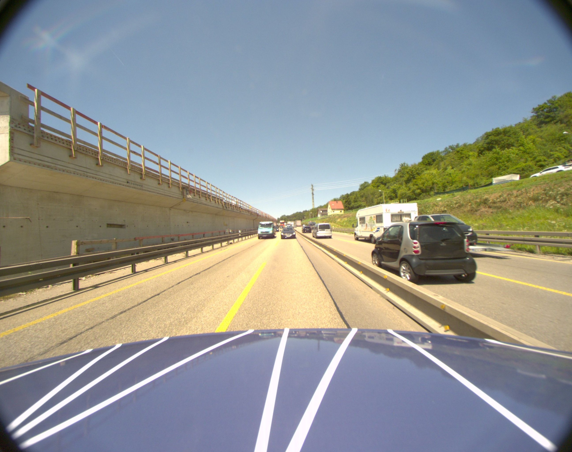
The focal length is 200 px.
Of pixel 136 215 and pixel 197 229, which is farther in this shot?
pixel 197 229

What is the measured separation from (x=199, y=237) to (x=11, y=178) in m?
15.3

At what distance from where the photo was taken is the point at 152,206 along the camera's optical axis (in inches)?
559

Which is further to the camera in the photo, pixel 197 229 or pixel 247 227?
pixel 247 227

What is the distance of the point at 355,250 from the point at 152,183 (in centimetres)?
1353

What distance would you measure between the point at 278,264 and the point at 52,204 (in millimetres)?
9710

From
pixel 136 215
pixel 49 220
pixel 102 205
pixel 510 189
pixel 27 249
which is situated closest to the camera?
pixel 27 249

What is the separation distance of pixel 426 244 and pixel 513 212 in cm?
2962

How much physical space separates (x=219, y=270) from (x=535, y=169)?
62.9m

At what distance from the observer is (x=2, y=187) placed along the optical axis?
6.75 meters

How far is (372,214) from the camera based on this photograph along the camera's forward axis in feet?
47.9

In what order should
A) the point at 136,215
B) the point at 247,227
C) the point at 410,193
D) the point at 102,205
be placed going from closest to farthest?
the point at 102,205 → the point at 136,215 → the point at 247,227 → the point at 410,193

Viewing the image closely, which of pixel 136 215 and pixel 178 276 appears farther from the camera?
pixel 136 215

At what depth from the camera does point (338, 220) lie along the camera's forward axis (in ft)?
240

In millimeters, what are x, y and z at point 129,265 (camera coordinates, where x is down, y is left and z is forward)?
(1274, 5471, 6958)

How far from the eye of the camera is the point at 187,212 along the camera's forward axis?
1932cm

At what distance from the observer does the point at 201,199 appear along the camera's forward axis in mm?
19778

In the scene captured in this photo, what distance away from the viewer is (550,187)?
22.5m

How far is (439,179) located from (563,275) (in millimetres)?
68564

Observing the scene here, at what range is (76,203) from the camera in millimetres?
9233

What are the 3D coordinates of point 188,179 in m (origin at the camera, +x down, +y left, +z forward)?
(-4.15, 8.46, 17.30)

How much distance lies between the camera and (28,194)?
7555 millimetres

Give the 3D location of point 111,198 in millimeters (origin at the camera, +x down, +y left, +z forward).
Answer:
(-1599, 9337, 10659)
